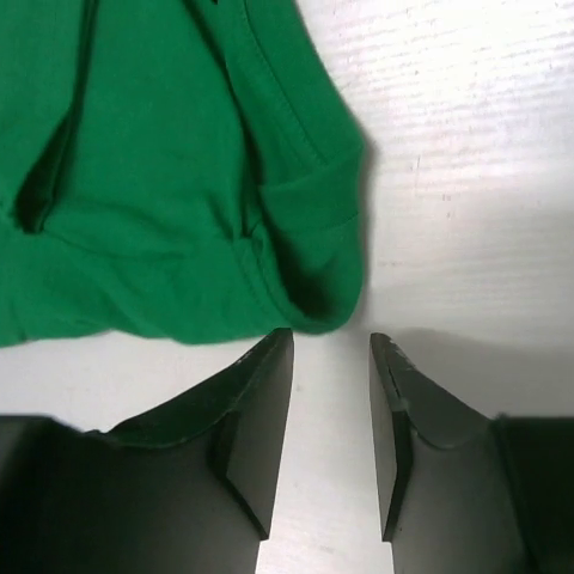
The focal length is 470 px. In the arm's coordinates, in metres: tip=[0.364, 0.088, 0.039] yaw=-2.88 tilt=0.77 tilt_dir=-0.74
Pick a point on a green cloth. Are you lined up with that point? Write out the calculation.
Green cloth: at (163, 148)
Where the gripper would land if lowered straight down: (366, 322)
Offset right in the picture ~ -0.087 m
Offset up in the picture ~ 0.063 m
Picture right, in the arm's axes = (cos(yaw), sin(yaw)) = (cos(-2.88), sin(-2.88)) = (-0.966, -0.259)
Picture up, in the arm's axes = (-sin(yaw), cos(yaw)) = (0.259, -0.966)
Move = offset right * picture right + offset up * picture up = -0.087 * (-0.966, -0.259) + 0.063 * (0.259, -0.966) = (0.100, -0.038) m
Target = tip + move = (0.364, 0.088) + (0.100, -0.038) = (0.464, 0.050) m
Distance to move = sqrt(0.100**2 + (-0.038)**2) = 0.107 m
Lined up (within 0.02 m)? 0.107 >= 0.02, so no
